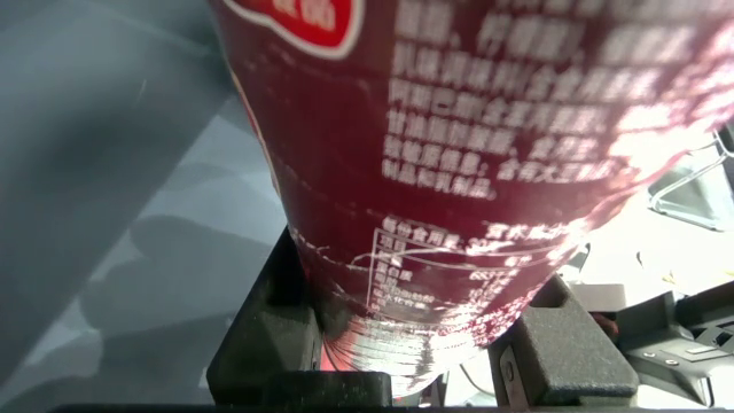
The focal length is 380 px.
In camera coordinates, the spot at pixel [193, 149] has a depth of 265 mm.
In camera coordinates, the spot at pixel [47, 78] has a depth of 258 mm.
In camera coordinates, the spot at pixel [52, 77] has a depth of 259 mm.
